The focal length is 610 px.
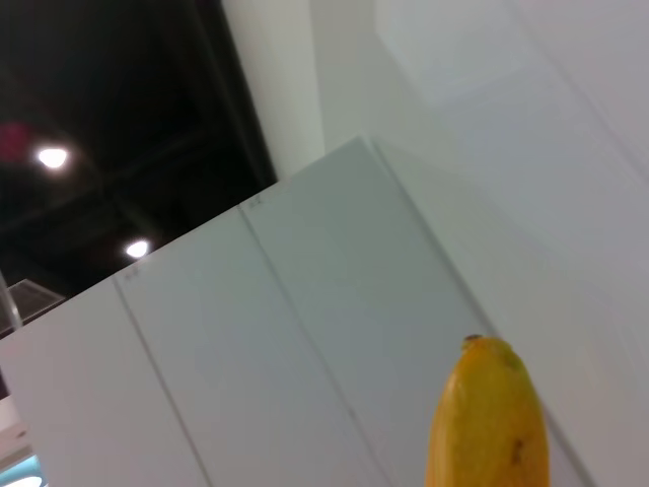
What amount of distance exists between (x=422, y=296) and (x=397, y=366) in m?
0.17

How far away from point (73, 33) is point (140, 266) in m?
2.46

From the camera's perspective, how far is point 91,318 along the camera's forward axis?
5.200 feet

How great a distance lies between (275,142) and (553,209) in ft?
7.73

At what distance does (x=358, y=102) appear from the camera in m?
1.45

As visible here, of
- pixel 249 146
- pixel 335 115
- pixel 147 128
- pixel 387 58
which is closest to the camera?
pixel 387 58

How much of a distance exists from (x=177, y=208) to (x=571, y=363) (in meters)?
4.13

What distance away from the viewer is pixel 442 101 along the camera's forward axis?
972 mm

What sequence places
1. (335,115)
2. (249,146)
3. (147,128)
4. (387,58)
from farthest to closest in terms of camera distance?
(147,128)
(249,146)
(335,115)
(387,58)

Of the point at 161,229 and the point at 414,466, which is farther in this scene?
the point at 161,229

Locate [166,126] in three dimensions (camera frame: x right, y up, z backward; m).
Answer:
(-1.146, 0.834, -4.294)

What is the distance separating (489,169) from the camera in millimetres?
942

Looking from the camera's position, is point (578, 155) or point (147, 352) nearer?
point (578, 155)

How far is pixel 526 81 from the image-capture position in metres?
0.71

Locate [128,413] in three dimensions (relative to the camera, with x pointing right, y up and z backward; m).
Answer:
(-0.499, -0.411, -1.520)

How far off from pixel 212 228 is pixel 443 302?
2.015 feet

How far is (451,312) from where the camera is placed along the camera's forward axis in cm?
143.8

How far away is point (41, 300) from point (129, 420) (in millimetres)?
3752

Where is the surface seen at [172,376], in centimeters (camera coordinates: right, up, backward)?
(-39.1, -32.3, -152.3)

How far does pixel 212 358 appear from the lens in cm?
151.6

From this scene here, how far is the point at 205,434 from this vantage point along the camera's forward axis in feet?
4.87

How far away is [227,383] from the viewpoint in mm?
1499

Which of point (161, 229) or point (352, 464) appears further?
point (161, 229)
